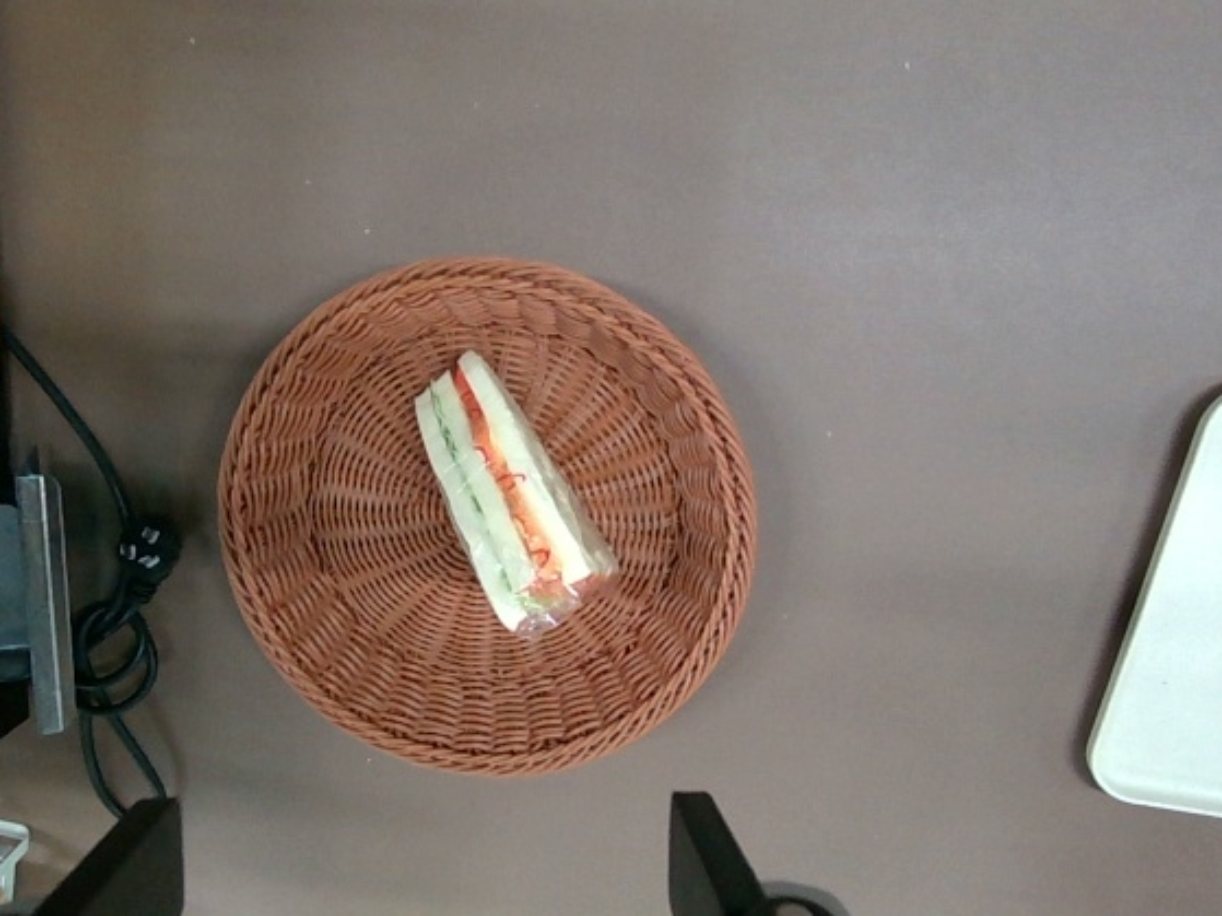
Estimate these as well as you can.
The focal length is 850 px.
Input: Which side of the basket near column 359, row 595 do I nudge, right or left, so it ends up farther from the middle of the image? Answer in JSON.
Output: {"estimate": "right"}
Input: If the sandwich were tagged 'small' and the basket near column 359, row 595 tagged 'large', would the tags be wrong? Answer in JSON.
Output: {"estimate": "no"}
Input: To move the basket near column 359, row 595 away from the middle of the image, do I slide it left or right? Answer in JSON.
Output: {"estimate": "left"}
